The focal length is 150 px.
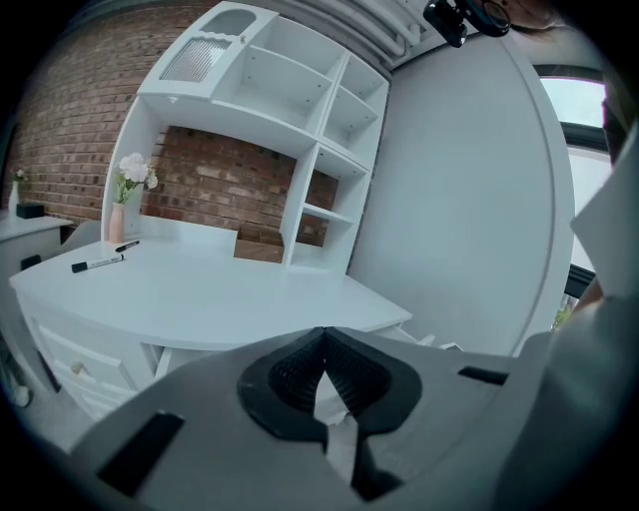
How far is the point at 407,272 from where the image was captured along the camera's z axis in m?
0.775

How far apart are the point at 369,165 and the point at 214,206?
784 mm

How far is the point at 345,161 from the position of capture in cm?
58.0

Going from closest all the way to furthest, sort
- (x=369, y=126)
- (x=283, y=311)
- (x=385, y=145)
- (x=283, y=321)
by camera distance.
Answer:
(x=283, y=321)
(x=283, y=311)
(x=369, y=126)
(x=385, y=145)

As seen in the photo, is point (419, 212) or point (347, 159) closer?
point (347, 159)

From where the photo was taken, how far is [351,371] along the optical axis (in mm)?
74

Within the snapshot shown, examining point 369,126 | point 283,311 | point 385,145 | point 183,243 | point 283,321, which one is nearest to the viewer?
point 283,321

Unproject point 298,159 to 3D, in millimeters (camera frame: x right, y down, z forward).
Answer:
(-115, -481, 690)

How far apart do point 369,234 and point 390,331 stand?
29.89 inches

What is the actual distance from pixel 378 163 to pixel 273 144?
0.825m

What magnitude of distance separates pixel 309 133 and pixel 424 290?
0.893 meters

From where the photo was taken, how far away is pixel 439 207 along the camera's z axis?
0.655 meters

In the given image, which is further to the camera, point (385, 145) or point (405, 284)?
point (385, 145)

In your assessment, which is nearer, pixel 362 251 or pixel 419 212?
pixel 419 212

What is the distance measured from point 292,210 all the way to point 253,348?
1.964ft

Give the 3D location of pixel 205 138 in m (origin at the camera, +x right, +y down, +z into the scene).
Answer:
(-0.571, -0.572, 0.525)

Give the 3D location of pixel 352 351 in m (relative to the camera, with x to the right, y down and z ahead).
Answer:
(0.018, 0.055, 0.075)

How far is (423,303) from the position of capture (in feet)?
2.209

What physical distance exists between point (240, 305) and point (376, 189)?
1.115 metres

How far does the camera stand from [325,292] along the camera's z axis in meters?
0.448

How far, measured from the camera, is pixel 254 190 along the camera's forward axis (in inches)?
28.14

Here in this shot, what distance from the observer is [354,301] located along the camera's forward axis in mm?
431

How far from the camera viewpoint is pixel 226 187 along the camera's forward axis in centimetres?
64.7
